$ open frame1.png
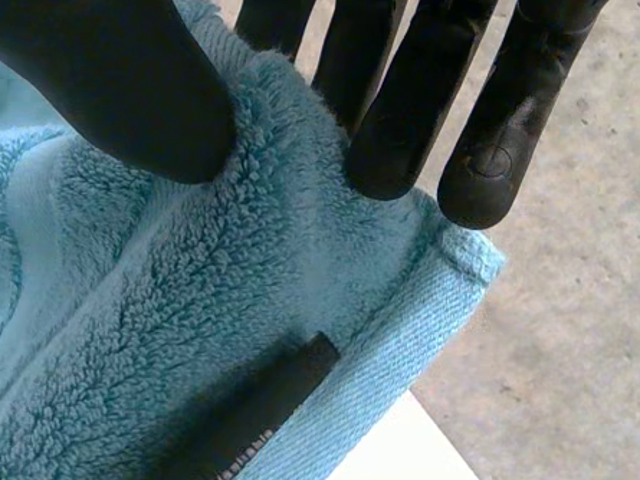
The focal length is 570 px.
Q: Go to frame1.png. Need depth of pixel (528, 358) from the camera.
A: Approx. 0.718 m.
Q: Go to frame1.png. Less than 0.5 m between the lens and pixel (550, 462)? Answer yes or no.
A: No.
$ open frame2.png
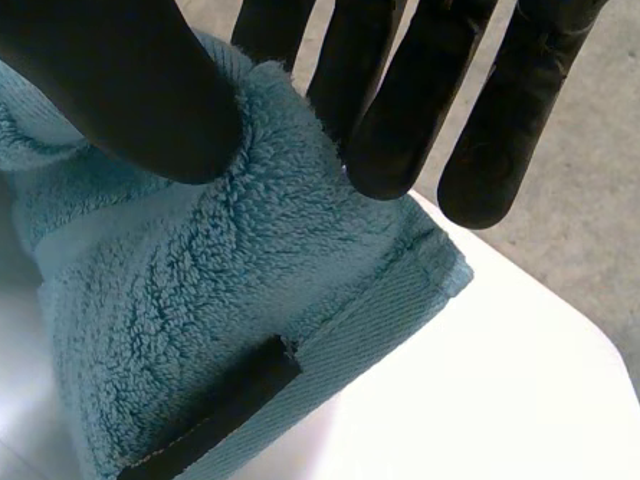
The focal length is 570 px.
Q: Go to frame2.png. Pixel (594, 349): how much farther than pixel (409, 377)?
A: Approx. 0.242 m.
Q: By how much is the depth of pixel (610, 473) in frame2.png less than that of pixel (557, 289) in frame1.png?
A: 0.283 m.
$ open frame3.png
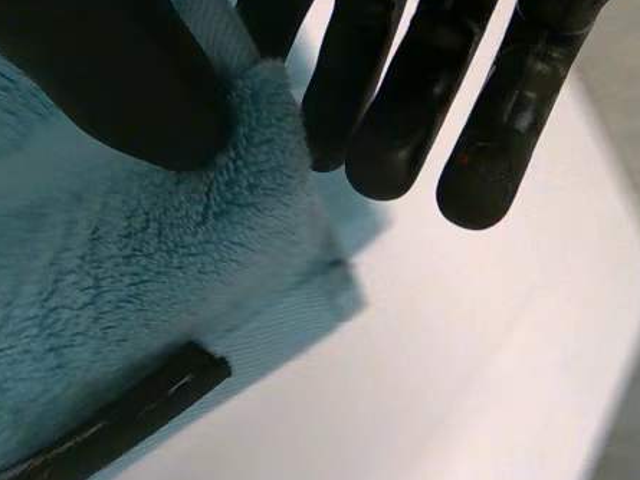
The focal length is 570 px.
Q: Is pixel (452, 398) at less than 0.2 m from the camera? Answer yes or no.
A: No.
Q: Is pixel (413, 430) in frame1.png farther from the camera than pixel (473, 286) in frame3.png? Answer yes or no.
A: Yes.
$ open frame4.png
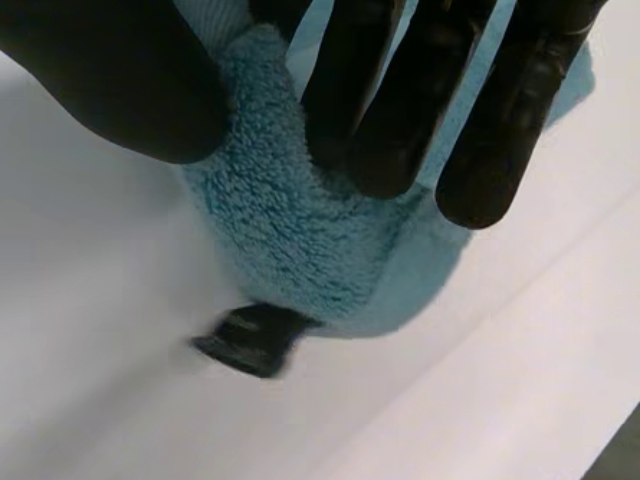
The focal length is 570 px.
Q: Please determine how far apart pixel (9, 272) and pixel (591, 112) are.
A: Approx. 0.376 m.
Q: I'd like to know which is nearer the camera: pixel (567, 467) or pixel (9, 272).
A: Pixel (9, 272).
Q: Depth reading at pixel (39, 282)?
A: Approx. 0.202 m.
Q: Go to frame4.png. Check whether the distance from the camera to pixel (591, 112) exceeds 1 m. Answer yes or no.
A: No.
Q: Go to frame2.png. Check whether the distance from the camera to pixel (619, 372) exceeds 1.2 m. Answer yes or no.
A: No.
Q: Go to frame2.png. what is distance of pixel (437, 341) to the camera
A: Approx. 0.410 m.
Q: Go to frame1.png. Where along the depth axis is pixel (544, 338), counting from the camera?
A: Approx. 0.708 m.
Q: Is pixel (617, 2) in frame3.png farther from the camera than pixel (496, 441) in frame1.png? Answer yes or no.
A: No.
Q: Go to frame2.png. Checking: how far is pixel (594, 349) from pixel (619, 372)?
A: Approx. 0.030 m.
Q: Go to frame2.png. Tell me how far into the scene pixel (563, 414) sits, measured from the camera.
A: Approx. 0.439 m.
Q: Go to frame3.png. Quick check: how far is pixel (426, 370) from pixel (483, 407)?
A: Approx. 0.058 m.
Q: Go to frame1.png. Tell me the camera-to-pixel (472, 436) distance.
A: Approx. 0.759 m.
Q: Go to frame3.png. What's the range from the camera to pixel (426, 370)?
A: Approx. 0.332 m.
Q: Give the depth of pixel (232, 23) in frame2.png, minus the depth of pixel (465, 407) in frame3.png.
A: 0.327 m.
